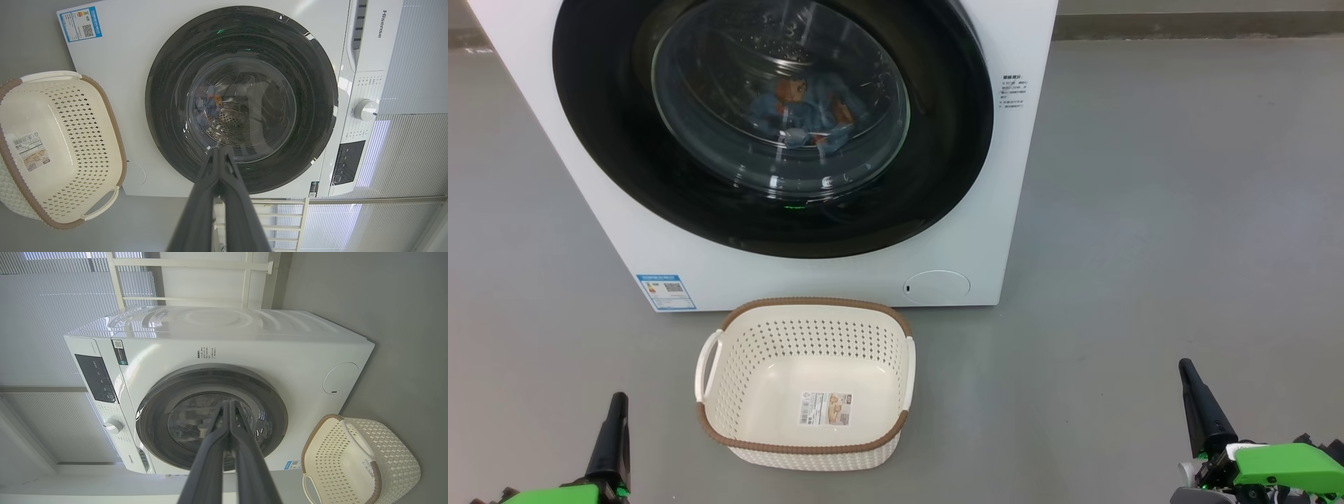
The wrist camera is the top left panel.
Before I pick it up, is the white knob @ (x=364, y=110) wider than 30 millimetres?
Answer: Yes.
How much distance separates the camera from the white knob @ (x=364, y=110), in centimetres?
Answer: Looks like 39.2 centimetres.
